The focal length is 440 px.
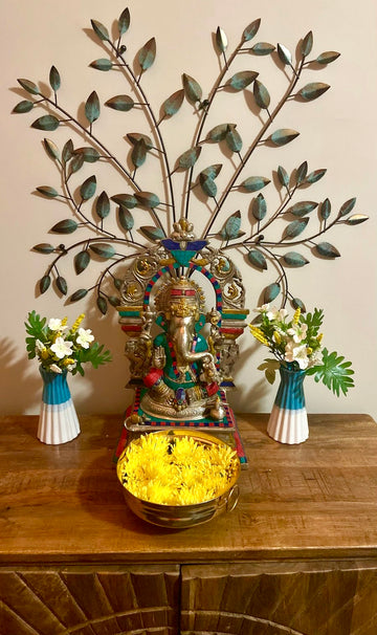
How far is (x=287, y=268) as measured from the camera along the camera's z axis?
1269 mm

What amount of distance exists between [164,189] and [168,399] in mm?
560

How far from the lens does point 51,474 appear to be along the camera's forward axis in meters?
1.04

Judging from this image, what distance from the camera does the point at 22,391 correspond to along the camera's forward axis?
138cm

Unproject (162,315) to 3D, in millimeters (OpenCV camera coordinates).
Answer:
(-66, -4, 1146)

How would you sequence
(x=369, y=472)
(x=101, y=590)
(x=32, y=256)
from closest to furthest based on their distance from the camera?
(x=101, y=590) < (x=369, y=472) < (x=32, y=256)

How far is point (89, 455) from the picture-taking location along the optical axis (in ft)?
3.65

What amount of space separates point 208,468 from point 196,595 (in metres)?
0.24

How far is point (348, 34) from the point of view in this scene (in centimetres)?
111

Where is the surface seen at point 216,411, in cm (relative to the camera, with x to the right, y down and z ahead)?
(7, 24, 112)

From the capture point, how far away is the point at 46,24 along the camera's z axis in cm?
109

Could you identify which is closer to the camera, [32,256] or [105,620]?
[105,620]

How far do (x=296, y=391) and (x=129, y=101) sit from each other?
0.85m

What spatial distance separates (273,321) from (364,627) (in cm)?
69

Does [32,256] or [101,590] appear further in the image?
[32,256]

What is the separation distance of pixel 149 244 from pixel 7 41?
1.98 ft

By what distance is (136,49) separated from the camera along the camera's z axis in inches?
43.8

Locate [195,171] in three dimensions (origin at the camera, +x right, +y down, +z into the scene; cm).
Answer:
(2, -39, 119)

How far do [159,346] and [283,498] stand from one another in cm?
46

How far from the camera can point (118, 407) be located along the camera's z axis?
4.59 ft

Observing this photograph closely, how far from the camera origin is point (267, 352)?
1.33m

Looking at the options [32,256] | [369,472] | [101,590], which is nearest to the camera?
[101,590]

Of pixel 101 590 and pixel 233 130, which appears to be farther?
pixel 233 130
